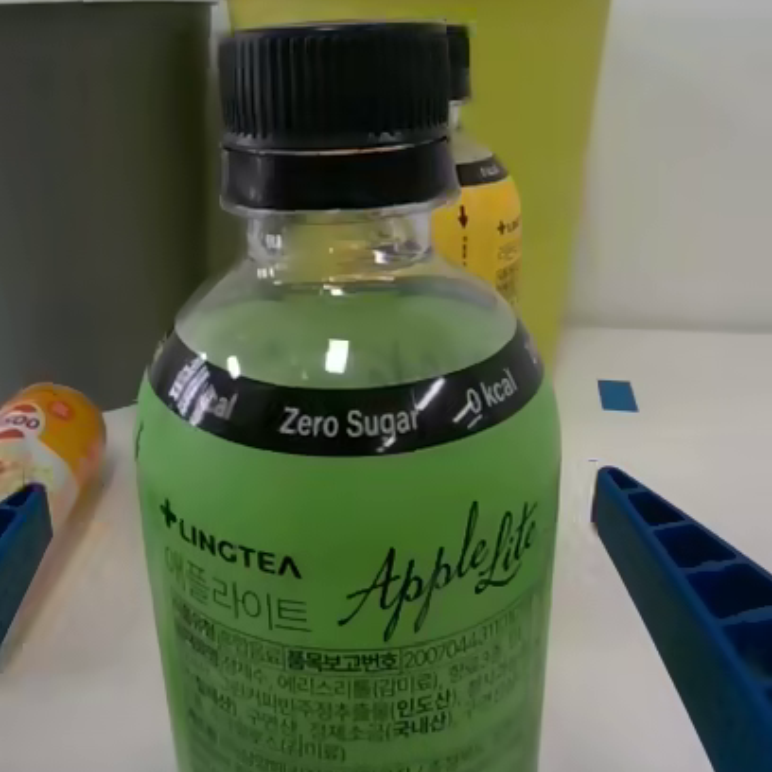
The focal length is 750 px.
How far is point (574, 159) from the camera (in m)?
0.367
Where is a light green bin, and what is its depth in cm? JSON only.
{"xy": [542, 110], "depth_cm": 33.5}
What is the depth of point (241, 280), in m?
0.098
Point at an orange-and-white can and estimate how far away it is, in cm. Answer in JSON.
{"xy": [12, 453], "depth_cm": 29.6}
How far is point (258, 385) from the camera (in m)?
0.087
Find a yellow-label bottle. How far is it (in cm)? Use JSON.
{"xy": [487, 212], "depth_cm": 20.9}
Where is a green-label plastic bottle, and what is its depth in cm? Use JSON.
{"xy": [354, 585], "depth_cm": 8.5}
